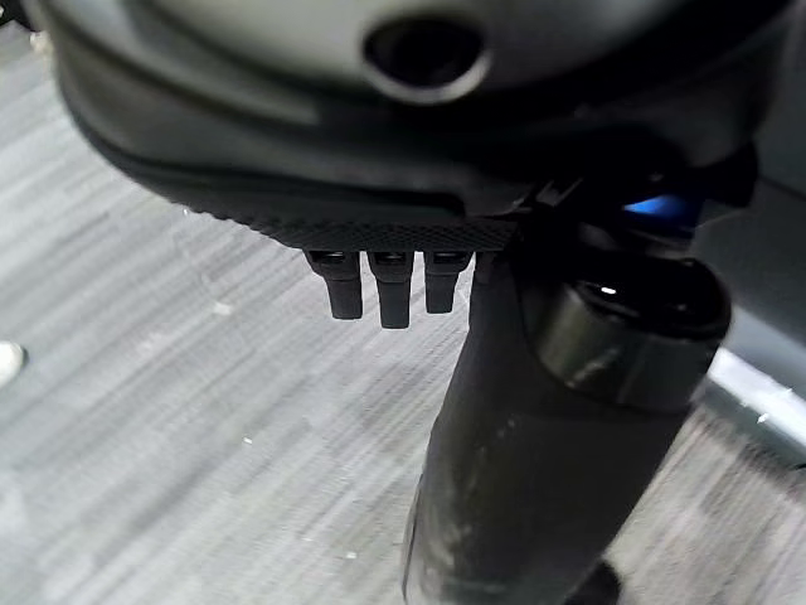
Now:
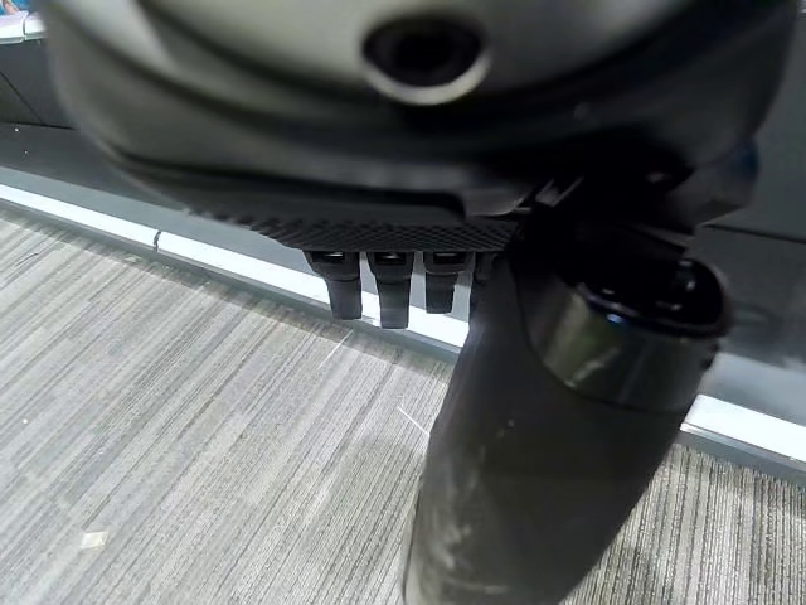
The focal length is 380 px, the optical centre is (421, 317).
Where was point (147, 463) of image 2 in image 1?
[264, 271]
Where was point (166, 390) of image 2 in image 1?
hidden
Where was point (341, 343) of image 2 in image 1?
hidden
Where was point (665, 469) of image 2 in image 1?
hidden
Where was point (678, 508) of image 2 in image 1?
hidden
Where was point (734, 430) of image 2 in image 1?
[730, 384]
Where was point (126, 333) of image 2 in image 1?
hidden
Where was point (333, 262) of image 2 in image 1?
on the gripper
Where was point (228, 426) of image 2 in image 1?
hidden
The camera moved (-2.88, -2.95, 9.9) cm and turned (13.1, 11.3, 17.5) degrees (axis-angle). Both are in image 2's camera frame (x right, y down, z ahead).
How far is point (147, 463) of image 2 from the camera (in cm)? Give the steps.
Same point in image 1: (264, 271)
Lens distortion: small
With the camera's turn undone = (264, 271) rotated by (-13.1, -11.3, -17.5) degrees = (171, 425)
Disparity in y = 425 − 463 = -38 px
Pixels from centre = 425 − 317 = 108 px
Depth = (focal length × move down − pixels from centre × move ahead) ÷ disparity = (380 × (-2.95) − 108 × 9.9) ÷ (-38) = (-1121 − 1069.2) ÷ (-38) = -2190.2 ÷ (-38) = 57.6 cm
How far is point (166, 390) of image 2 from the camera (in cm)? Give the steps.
Same point in image 1: hidden, so can't triangulate
Depth by eye ≈ 66.6 cm
